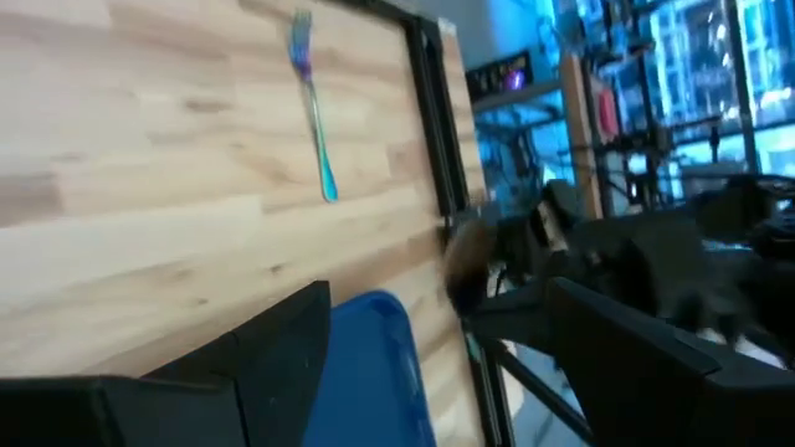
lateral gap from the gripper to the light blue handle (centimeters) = 9.6 to the left
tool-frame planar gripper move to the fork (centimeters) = 12.4 to the left, 12.2 up
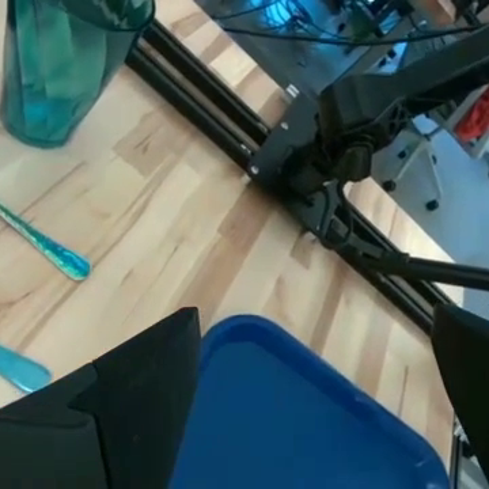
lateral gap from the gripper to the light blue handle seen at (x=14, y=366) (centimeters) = 19.6 to the left
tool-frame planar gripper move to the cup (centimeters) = 14.5 to the left, 8.9 up
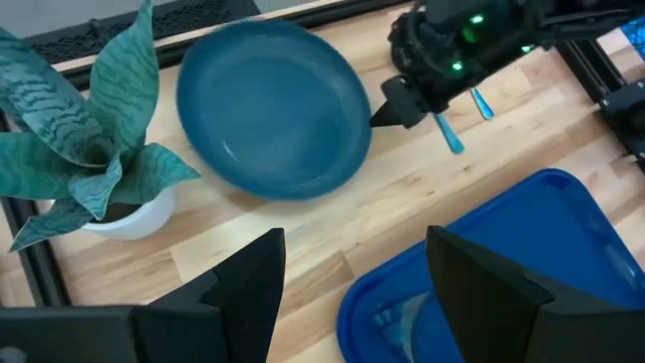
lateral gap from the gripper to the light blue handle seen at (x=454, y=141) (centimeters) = 18.7 to the right
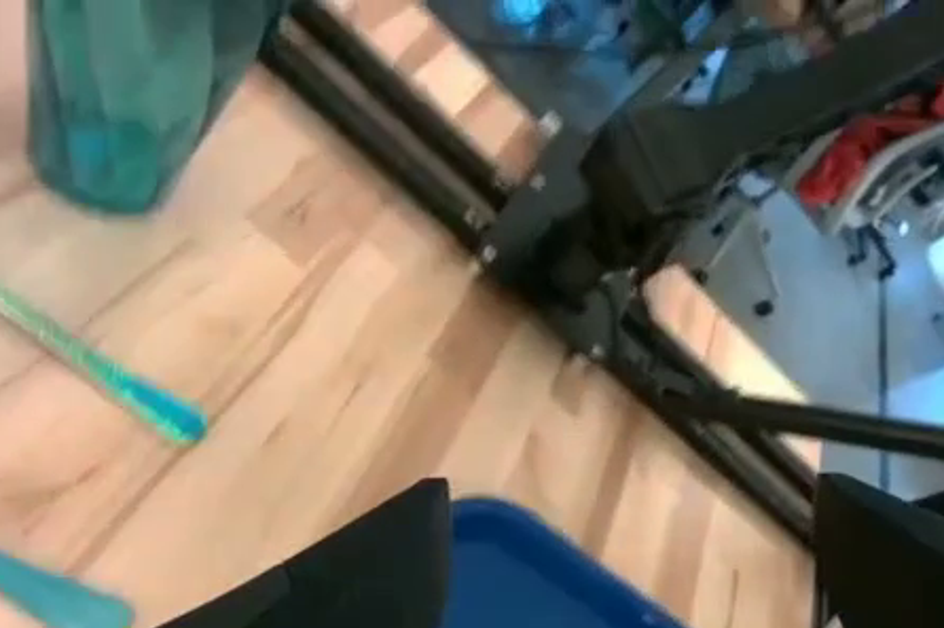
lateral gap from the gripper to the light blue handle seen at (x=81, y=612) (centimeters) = 20.7 to the left
